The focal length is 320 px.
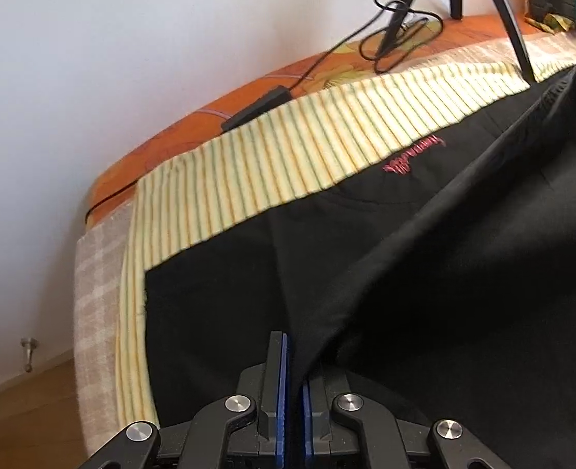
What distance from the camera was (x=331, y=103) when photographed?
0.819ft

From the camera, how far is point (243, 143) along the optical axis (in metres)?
0.257

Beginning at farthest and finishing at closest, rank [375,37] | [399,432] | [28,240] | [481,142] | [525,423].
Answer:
[28,240] → [375,37] → [481,142] → [525,423] → [399,432]

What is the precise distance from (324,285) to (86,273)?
224 millimetres

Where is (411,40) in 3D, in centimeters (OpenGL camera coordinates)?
(13.6, 21.9, -29.0)

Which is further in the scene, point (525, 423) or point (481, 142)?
point (481, 142)

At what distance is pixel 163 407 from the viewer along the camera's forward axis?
16.2 cm

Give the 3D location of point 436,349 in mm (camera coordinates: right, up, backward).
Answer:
(68, -52, -128)

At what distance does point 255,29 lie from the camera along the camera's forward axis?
28.3 centimetres

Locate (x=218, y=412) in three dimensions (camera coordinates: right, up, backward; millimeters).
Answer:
(-18, -45, -71)

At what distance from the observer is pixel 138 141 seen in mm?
336

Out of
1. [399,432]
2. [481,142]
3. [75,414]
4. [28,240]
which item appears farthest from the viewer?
[75,414]

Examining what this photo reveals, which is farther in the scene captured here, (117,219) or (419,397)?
(117,219)

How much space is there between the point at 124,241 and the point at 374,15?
356 millimetres

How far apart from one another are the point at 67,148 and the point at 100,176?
0.060 meters

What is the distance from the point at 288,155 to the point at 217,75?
159 millimetres

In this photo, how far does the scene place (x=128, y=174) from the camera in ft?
1.024

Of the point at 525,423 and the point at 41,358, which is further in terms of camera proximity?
the point at 41,358

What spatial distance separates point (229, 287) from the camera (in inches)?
7.39

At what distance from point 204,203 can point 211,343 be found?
0.109 metres

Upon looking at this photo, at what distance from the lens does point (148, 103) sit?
1.009 feet

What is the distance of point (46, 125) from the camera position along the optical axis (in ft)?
0.876

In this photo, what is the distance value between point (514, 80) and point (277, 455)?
32.5cm
